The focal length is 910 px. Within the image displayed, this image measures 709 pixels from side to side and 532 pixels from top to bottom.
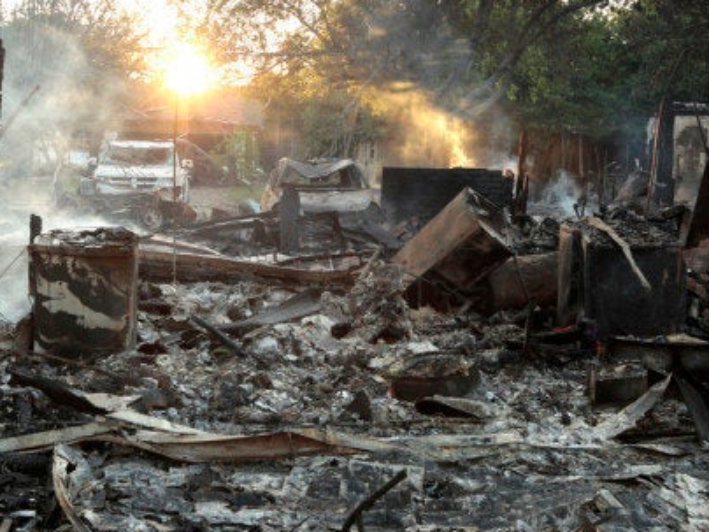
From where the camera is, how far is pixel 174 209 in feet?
59.5

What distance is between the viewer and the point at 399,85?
19944 mm

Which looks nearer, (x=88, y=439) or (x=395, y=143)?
(x=88, y=439)

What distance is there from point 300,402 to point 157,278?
4.93 metres

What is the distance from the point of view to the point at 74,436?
5.73 m

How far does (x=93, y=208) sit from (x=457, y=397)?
1449 cm

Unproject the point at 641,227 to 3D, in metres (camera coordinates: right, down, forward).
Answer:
(2.85, -0.38, 9.18)

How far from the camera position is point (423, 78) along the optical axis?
64.7ft

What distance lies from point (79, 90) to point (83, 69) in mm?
801

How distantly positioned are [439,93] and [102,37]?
19.4m

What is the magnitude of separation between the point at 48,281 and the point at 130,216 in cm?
1182

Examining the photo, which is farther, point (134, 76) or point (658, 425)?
point (134, 76)

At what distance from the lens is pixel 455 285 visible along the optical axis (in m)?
10.2

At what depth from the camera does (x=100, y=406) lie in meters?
6.27

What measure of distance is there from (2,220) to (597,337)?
1392 cm

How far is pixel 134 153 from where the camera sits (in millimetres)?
21441

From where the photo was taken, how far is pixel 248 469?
18.1ft

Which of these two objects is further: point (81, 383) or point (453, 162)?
point (453, 162)

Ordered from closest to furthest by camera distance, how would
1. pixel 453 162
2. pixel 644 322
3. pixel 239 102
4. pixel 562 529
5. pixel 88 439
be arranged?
pixel 562 529
pixel 88 439
pixel 644 322
pixel 453 162
pixel 239 102

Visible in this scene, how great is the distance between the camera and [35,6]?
3122 centimetres

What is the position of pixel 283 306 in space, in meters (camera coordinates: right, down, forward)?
(-0.80, 0.45, 10.24)

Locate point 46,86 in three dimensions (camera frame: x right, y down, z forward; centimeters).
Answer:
(-1056, -614, 3091)

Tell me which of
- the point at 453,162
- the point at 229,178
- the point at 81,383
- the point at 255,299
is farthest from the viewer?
the point at 229,178
